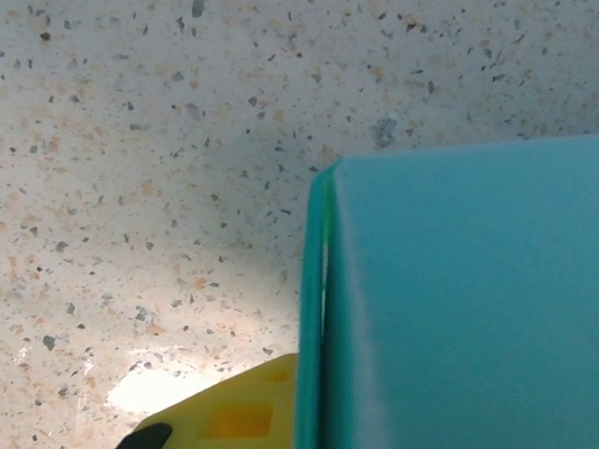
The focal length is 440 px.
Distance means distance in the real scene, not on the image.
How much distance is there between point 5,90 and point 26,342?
7.1cm

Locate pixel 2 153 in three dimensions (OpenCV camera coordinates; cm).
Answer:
(-8.1, -2.0, 12.2)

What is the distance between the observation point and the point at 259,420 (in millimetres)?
71

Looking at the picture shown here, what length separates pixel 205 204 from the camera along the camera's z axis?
129mm

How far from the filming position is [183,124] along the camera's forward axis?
12.6 cm

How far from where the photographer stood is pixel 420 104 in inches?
5.16

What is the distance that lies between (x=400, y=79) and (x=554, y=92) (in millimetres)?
51

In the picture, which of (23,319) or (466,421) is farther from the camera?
(23,319)

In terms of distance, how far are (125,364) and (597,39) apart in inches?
7.04

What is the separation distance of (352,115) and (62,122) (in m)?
0.082

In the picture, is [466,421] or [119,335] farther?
[119,335]

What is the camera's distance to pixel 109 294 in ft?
0.427

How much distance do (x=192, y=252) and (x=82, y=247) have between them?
0.031 meters

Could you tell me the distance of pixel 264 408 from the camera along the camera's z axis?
0.070 meters

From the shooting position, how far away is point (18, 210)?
12.5 centimetres

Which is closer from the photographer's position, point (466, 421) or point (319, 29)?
point (466, 421)

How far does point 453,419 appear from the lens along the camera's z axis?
0.210 feet

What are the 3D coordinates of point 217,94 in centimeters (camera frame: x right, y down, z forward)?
(-2.3, -3.7, 12.5)

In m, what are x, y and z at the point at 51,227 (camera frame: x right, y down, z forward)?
(-0.070, 0.001, 0.126)

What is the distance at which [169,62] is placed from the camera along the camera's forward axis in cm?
12.3

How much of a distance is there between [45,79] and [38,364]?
0.081 meters
